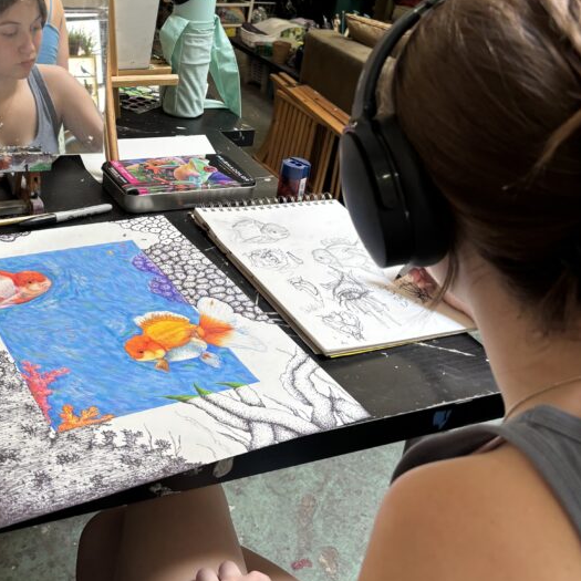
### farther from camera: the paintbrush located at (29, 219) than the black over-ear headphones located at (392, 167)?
Yes

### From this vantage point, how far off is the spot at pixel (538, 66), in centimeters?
81.3 centimeters

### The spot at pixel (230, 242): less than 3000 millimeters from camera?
Yes

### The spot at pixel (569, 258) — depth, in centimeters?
82.4 centimeters

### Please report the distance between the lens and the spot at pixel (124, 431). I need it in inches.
42.4 inches

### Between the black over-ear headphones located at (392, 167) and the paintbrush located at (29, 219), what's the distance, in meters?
0.634 meters

